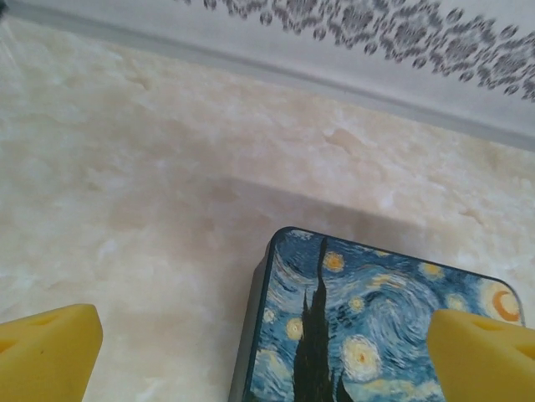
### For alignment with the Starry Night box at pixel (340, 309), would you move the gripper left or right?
right

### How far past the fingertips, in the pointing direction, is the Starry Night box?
3.0in

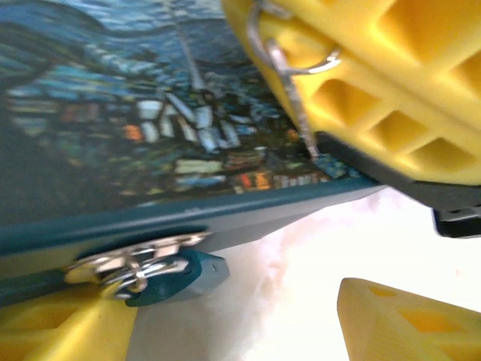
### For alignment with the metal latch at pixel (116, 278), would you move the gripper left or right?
left

